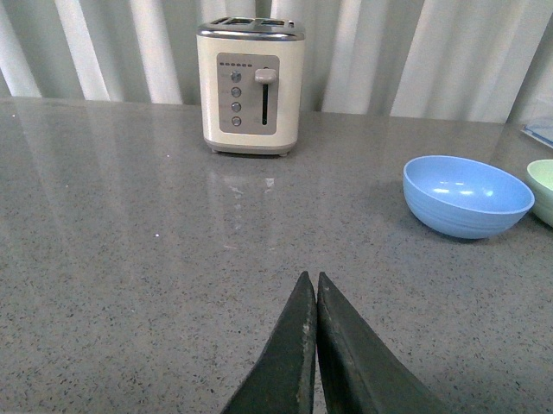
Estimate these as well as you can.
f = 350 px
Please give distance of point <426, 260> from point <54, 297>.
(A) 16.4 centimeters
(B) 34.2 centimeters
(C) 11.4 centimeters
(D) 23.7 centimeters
B
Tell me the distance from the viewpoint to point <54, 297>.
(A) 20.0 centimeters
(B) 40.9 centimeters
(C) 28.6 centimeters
C
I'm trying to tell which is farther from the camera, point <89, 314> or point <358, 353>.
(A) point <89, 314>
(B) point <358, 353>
A
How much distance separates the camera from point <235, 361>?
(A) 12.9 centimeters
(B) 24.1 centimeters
B
